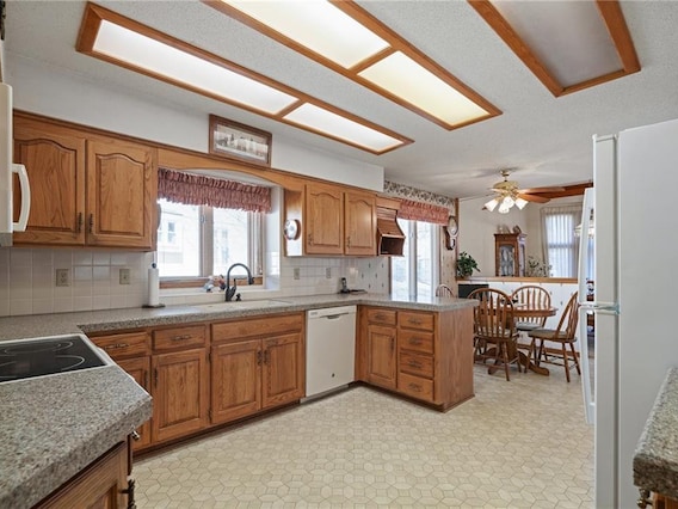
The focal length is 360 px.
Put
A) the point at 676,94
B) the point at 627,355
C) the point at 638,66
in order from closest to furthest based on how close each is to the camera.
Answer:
the point at 627,355 < the point at 638,66 < the point at 676,94

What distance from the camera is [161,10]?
5.35 ft

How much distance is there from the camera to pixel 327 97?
8.03ft

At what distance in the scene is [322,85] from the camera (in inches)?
89.9

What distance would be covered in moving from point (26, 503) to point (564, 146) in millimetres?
4149

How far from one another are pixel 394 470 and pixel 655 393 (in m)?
1.36

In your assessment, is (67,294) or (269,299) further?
(269,299)

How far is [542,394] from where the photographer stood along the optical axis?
10.8 feet

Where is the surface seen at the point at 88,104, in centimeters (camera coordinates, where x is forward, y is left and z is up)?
(224, 155, 93)

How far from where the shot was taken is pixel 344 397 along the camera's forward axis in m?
3.22

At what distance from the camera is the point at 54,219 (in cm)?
211

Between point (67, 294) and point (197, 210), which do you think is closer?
point (67, 294)

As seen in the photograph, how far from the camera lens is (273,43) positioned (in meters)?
1.86

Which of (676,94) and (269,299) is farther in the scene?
(269,299)

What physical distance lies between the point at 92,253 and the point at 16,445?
7.13 feet

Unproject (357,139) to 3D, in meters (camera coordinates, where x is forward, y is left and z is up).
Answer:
(3.30, -0.17, 1.05)

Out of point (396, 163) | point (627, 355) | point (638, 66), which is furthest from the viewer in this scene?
point (396, 163)

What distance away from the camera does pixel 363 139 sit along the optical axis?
10.8ft

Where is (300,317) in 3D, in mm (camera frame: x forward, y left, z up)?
(3006, 322, -520)

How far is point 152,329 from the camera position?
2.21 meters

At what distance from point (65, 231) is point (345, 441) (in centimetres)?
219

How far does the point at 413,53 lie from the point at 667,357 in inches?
68.9

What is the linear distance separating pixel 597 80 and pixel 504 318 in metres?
2.24
